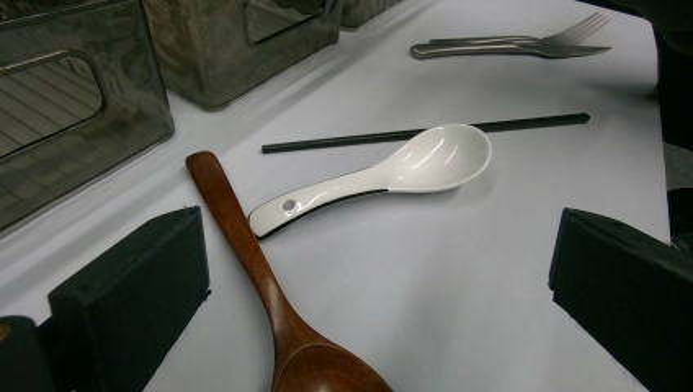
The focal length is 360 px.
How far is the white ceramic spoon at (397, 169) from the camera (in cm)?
19.1
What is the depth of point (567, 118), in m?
0.262
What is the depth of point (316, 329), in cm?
13.8
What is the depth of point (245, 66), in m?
0.225
